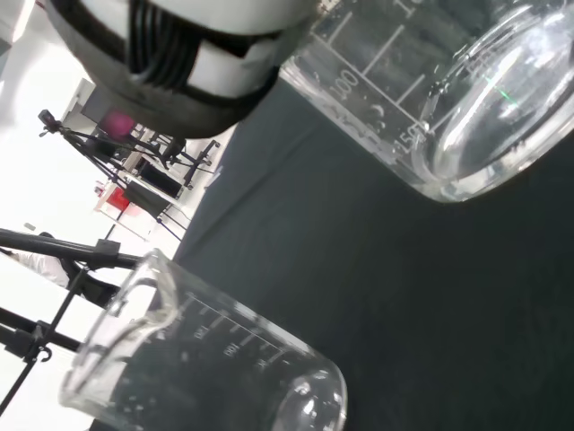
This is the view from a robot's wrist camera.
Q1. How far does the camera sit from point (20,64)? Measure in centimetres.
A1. Close to 520.7 centimetres.

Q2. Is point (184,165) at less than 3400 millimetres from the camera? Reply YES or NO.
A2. NO.

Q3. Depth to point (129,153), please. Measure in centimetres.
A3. Close to 490.2 centimetres.

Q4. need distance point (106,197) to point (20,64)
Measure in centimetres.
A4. approx 153.6 centimetres

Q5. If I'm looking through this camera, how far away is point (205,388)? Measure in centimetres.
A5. It's about 20.8 centimetres away.

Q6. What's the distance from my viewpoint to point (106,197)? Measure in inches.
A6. It's about 198.6 inches away.

